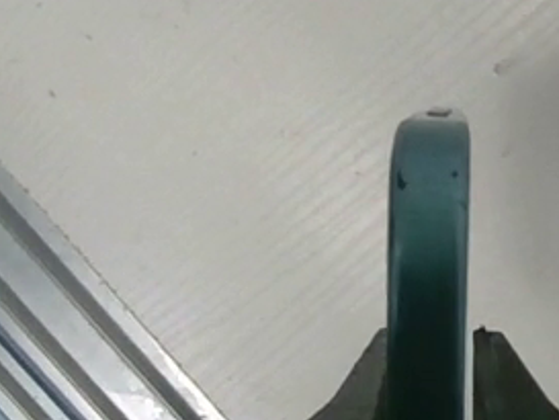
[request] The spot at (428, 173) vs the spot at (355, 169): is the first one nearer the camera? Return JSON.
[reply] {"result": true}
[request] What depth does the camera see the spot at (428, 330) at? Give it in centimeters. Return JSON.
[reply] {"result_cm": 8.5}
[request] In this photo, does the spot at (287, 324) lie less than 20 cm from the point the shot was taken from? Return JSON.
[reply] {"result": false}
